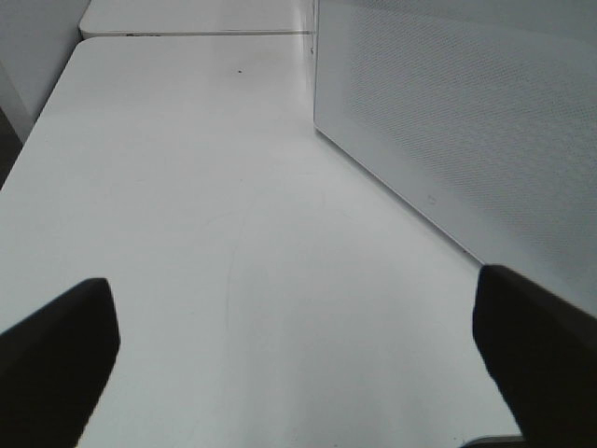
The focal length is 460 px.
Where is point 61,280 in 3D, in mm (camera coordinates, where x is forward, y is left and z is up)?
(408, 207, -67)

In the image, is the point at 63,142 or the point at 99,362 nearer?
the point at 99,362

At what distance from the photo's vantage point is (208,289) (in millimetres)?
400

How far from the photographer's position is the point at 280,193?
0.476m

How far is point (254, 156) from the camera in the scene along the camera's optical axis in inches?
20.25

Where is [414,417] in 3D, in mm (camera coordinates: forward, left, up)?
(330, -84, -152)

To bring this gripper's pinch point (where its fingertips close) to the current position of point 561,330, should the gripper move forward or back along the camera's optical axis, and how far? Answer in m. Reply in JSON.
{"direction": "back", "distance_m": 0.033}

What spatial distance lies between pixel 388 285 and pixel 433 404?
0.101m

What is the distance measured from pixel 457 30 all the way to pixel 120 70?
481 mm

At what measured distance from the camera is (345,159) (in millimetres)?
511

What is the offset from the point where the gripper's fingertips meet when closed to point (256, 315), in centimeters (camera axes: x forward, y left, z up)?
(26.3, 3.3, -6.1)

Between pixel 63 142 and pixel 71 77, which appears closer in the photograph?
pixel 63 142

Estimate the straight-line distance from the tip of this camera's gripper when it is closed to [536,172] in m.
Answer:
0.230

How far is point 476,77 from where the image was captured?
0.303 meters

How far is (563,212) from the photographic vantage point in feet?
0.924

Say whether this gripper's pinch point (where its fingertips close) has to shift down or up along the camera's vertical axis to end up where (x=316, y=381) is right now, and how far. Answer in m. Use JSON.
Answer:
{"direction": "down", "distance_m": 0.101}

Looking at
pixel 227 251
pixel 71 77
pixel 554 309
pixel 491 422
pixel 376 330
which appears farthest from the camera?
pixel 71 77

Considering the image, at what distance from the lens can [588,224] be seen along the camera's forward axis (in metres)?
0.271

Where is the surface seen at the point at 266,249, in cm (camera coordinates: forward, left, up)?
(42.9, 2.8, -4.3)

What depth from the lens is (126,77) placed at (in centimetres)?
62.0

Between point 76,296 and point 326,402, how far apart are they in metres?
0.272

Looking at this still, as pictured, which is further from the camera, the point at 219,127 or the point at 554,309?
the point at 219,127

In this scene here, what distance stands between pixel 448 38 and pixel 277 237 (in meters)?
0.226

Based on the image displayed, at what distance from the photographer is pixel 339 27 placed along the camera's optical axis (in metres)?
0.422

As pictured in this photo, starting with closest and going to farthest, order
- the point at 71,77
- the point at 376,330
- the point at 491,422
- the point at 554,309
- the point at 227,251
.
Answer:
the point at 554,309
the point at 491,422
the point at 376,330
the point at 227,251
the point at 71,77

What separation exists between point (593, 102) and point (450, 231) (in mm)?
171
